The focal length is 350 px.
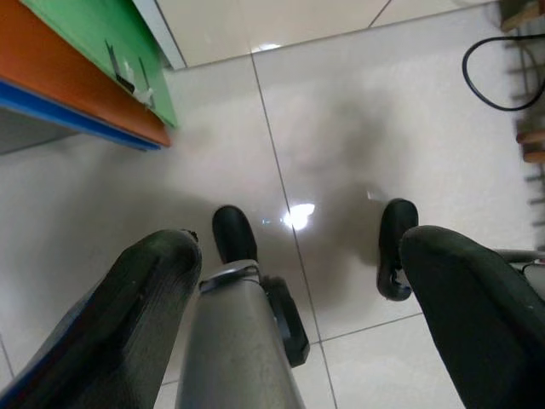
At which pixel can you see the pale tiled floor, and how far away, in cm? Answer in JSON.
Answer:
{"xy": [358, 111], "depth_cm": 65.1}

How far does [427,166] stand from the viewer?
67.1 cm

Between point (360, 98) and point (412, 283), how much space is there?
1.993 ft

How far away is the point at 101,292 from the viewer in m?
0.064

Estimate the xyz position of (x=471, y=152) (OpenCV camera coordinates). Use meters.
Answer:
(0.387, -0.108, 0.676)

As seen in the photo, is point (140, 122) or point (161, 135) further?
point (161, 135)

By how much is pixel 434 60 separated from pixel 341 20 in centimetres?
24.5

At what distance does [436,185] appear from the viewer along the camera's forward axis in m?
0.676

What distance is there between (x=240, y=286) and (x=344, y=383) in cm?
52.5

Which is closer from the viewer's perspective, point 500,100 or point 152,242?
point 152,242

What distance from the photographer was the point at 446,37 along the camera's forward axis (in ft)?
2.134

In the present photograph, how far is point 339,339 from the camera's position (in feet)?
2.260

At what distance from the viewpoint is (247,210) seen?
65.5 centimetres

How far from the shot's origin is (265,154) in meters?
0.646

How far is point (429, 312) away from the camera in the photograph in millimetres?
89

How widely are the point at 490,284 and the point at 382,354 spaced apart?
28.08 inches

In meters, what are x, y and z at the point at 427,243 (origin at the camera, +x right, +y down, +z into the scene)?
(0.039, 0.009, 0.088)

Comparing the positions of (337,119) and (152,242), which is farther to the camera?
(337,119)
